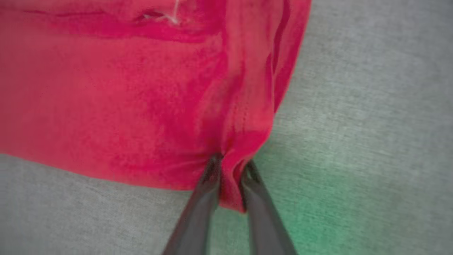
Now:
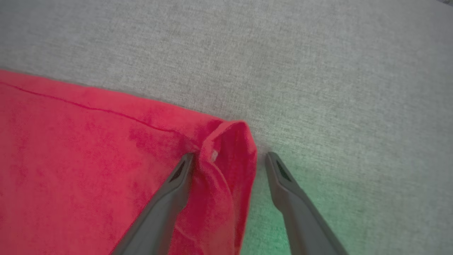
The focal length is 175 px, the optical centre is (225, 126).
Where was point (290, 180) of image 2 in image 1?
on the gripper
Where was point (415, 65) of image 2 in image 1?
out of view
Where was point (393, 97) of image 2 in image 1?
out of view
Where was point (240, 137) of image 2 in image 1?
moved
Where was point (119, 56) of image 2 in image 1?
out of view
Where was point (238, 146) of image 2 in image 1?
moved
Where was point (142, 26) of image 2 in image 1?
out of view
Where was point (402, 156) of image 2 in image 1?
out of view
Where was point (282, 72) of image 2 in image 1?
out of view
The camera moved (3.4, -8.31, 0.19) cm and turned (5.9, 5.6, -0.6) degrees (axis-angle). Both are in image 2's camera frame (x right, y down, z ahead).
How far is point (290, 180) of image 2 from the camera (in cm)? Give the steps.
In image 1: it moves with the camera, so can't triangulate
Depth ≈ 8.0 cm
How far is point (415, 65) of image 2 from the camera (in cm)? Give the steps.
In image 1: out of view, so can't triangulate
Depth ≈ 12.3 cm
